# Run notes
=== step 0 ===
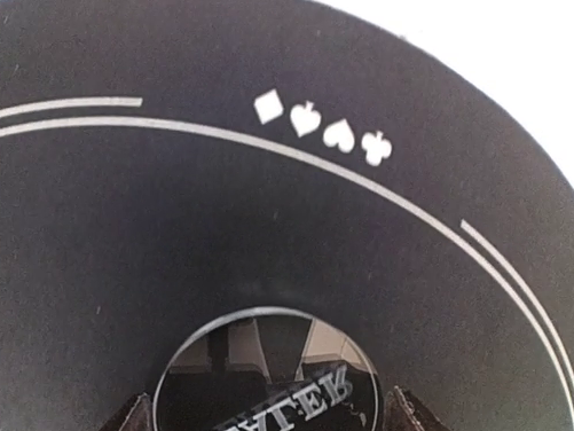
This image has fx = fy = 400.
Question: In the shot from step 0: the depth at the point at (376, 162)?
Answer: I'd estimate 11 centimeters.

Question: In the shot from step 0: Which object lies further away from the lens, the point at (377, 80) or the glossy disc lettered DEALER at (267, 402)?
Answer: The point at (377, 80) lies farther out.

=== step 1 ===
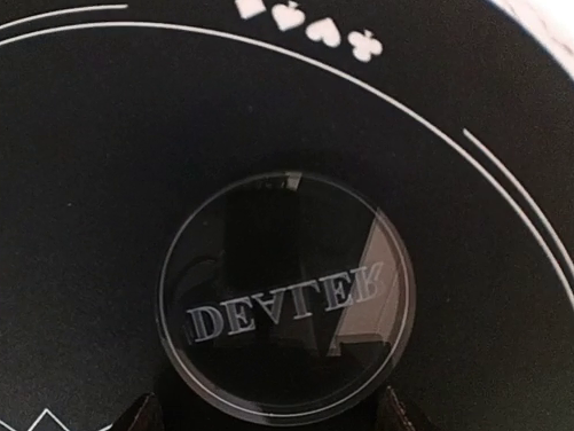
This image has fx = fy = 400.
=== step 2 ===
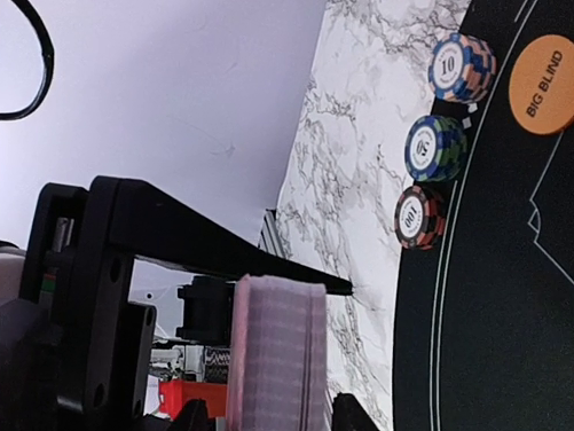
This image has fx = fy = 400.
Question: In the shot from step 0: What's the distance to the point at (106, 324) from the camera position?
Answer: The point at (106, 324) sits about 9 centimeters away.

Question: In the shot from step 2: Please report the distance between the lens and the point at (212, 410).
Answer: Approximately 76 centimeters.

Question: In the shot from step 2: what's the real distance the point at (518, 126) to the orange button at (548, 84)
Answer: My estimate is 3 centimeters.

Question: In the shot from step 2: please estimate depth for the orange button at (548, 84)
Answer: I'd estimate 15 centimeters.

